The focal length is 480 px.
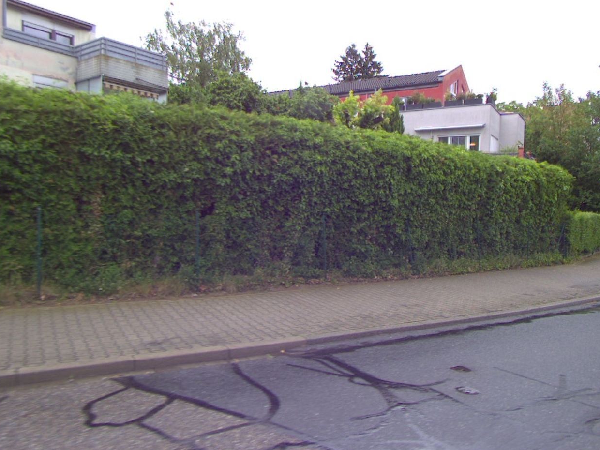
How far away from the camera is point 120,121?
734 cm

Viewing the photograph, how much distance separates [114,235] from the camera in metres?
7.62

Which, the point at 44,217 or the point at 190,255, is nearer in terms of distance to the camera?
the point at 44,217

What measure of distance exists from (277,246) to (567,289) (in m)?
6.21

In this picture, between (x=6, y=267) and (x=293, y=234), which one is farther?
(x=293, y=234)

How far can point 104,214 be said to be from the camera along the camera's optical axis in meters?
7.53

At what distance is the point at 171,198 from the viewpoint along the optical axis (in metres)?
7.98

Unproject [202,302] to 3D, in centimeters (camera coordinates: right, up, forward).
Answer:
(-150, -113, 731)

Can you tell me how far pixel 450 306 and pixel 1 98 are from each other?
727cm

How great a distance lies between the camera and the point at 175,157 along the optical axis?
7766 mm

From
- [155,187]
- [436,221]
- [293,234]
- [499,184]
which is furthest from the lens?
[499,184]

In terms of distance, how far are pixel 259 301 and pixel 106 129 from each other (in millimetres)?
3434

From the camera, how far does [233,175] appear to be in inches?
329

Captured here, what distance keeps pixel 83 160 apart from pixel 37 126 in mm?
775

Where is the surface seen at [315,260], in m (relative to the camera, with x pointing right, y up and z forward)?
(0.32, -0.71, 9.80)

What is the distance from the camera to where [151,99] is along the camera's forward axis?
8150 millimetres

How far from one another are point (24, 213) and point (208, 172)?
2826mm

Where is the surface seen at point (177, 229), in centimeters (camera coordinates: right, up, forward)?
(-208, -7, 812)

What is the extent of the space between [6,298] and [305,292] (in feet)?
14.9

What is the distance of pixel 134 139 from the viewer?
748cm

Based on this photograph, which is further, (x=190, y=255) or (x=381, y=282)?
(x=381, y=282)

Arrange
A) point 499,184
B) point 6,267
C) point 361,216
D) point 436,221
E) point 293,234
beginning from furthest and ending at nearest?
point 499,184 > point 436,221 > point 361,216 > point 293,234 > point 6,267

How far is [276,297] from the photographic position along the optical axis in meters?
7.70
